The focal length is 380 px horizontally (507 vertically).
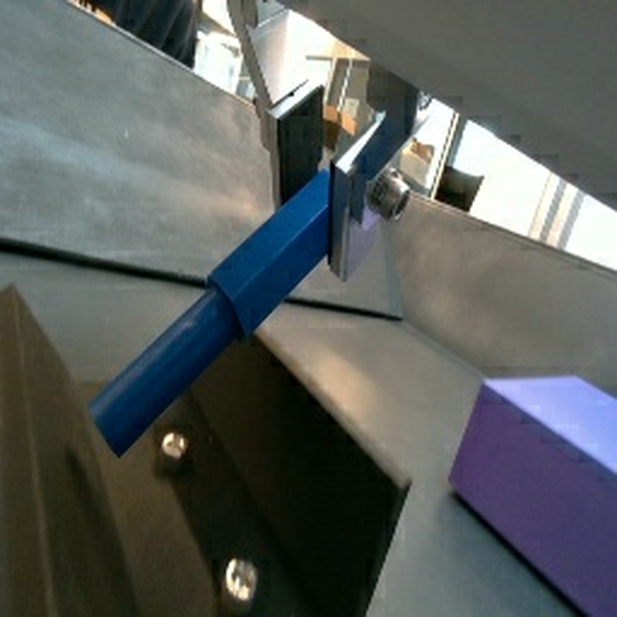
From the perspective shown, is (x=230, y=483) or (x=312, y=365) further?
(x=312, y=365)

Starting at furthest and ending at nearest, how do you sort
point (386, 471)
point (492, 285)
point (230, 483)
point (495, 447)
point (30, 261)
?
point (492, 285), point (30, 261), point (495, 447), point (230, 483), point (386, 471)

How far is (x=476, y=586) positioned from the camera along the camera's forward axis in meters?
0.160

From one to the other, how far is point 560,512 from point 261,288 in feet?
0.536

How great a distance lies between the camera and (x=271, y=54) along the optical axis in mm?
122

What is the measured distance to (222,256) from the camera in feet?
1.216

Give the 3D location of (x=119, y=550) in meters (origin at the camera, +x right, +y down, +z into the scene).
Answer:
(-0.051, 0.051, 0.103)

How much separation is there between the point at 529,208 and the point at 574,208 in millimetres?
55

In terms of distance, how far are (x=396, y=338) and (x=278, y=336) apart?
207 mm

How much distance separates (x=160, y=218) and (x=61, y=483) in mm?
275

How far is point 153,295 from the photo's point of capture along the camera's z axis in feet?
0.952

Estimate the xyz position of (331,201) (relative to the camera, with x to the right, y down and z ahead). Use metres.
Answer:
(0.010, -0.027, 0.127)

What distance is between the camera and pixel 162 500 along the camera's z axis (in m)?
0.125

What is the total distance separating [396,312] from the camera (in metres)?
0.562

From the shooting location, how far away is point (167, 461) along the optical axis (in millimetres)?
136

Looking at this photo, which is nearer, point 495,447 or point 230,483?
point 230,483

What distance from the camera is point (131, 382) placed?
0.108 metres

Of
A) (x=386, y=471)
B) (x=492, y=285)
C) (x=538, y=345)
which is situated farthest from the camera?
(x=492, y=285)

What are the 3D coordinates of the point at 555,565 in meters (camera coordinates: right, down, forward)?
(0.119, 0.090, 0.175)

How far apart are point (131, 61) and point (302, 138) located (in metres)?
0.319

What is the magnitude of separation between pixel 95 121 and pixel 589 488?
38.9 cm

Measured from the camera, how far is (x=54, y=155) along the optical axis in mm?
288

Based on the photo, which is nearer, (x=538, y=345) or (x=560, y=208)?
(x=538, y=345)
